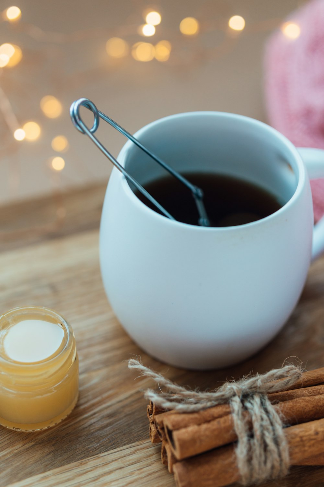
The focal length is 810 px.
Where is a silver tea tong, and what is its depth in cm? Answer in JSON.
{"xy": [116, 164], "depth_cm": 33.1}
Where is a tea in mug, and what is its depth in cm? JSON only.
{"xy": [215, 198], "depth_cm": 38.8}
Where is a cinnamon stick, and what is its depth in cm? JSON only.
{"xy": [161, 423], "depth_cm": 31.9}
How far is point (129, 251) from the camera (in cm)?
32.9
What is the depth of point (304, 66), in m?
0.48
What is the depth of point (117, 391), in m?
0.36
